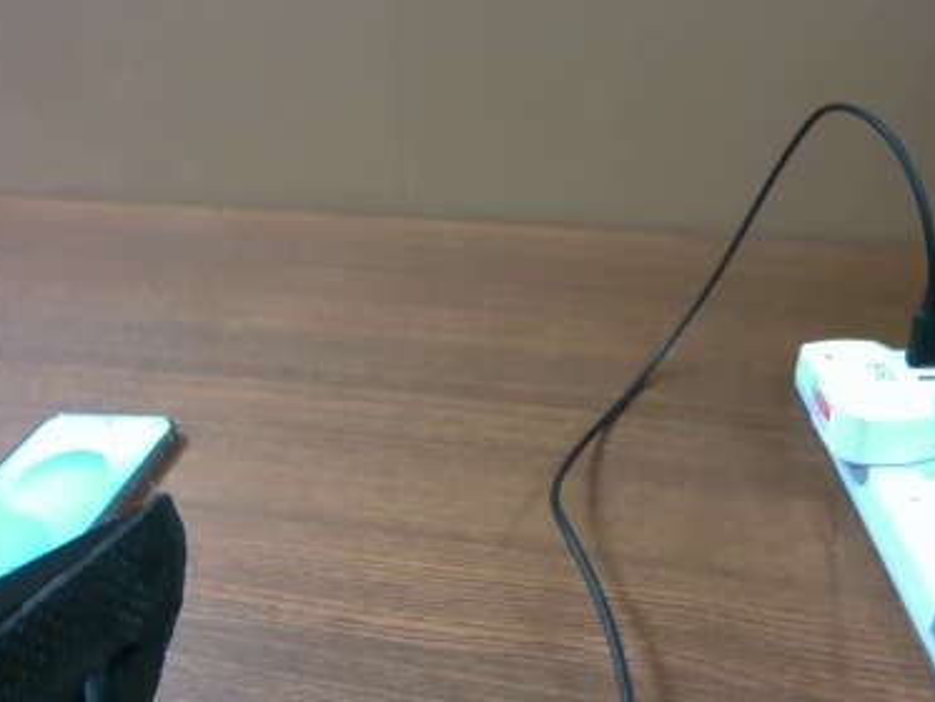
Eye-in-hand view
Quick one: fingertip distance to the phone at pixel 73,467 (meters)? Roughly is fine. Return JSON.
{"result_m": 0.37}
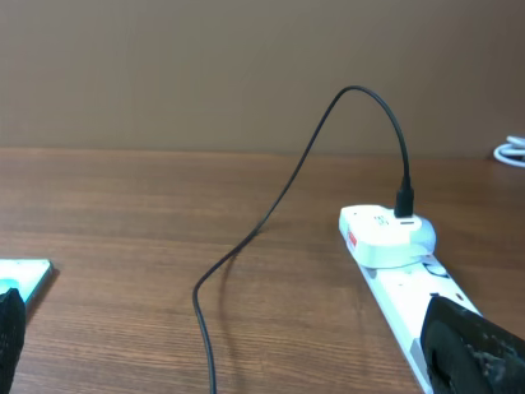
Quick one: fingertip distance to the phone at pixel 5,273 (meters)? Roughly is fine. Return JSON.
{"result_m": 0.36}
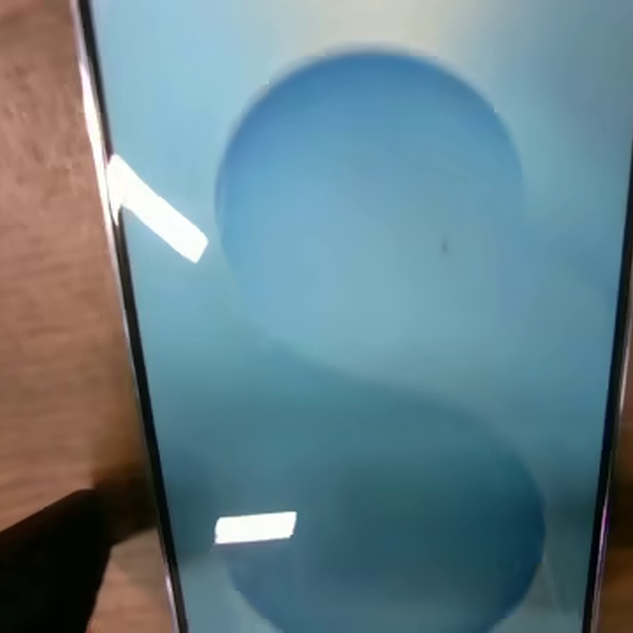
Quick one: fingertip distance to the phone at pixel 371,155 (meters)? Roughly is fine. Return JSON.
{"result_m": 0.06}
